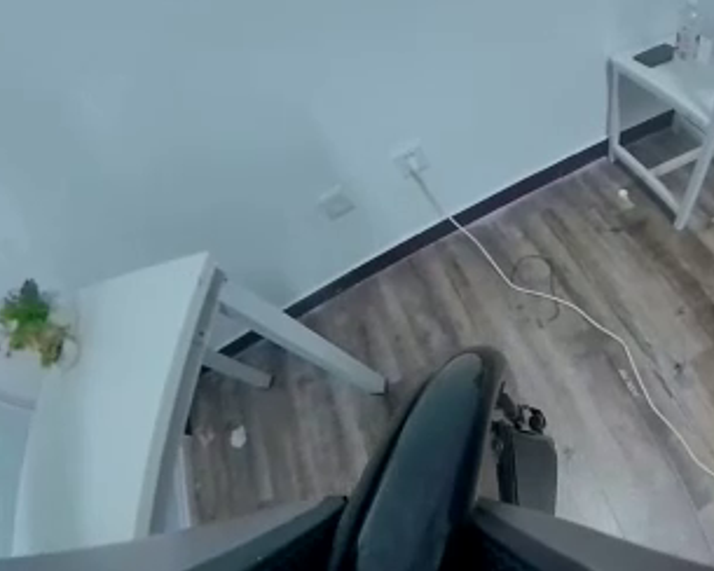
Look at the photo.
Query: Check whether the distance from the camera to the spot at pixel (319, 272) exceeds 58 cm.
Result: Yes
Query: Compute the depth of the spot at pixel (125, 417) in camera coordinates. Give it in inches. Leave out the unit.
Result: 19.4
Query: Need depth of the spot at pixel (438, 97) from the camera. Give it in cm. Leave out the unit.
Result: 88.8
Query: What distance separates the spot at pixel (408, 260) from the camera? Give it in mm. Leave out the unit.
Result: 1334
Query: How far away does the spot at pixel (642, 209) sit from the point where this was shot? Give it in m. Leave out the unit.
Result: 0.987
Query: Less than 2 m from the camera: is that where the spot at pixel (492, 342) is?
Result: Yes
